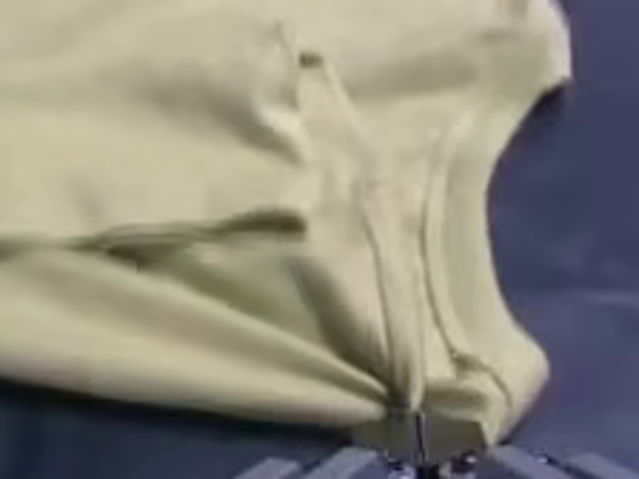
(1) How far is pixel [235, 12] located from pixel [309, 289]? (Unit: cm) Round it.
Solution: Roughly 12 cm.
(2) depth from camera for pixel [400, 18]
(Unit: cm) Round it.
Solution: Roughly 34 cm.
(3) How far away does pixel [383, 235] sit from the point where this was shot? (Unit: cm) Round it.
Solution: Roughly 27 cm.
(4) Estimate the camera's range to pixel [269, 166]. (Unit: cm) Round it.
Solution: Roughly 29 cm.
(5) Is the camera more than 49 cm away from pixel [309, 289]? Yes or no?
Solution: No.
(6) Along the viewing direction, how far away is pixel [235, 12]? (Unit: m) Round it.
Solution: Roughly 0.34 m.
